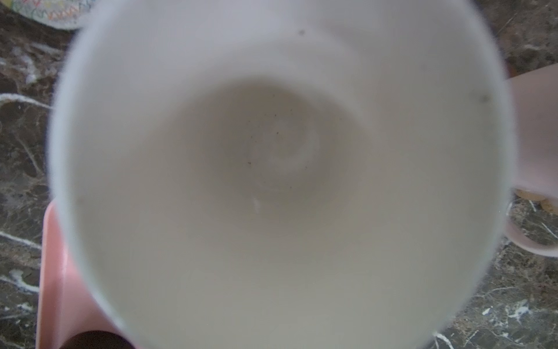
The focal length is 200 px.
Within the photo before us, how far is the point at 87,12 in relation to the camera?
0.147 m

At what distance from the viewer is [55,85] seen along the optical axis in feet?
0.523

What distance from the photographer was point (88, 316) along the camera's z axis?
19.3 centimetres

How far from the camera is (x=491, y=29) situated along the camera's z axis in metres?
0.183

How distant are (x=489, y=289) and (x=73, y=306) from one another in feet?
1.494

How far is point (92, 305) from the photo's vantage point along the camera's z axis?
192mm

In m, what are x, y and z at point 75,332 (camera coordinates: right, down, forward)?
(-0.203, 0.148, 0.194)

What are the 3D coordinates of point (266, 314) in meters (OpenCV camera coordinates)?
(-0.003, 0.036, 0.053)

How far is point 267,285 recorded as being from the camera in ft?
0.174

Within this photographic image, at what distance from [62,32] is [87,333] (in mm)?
256

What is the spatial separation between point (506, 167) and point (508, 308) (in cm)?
34.5

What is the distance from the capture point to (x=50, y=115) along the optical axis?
16.3 cm

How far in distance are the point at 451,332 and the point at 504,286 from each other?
82 millimetres

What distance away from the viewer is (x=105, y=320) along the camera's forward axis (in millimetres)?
195

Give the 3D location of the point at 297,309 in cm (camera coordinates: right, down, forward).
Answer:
(0.7, 4.5, 7.0)

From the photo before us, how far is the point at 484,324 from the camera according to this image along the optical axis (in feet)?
0.800
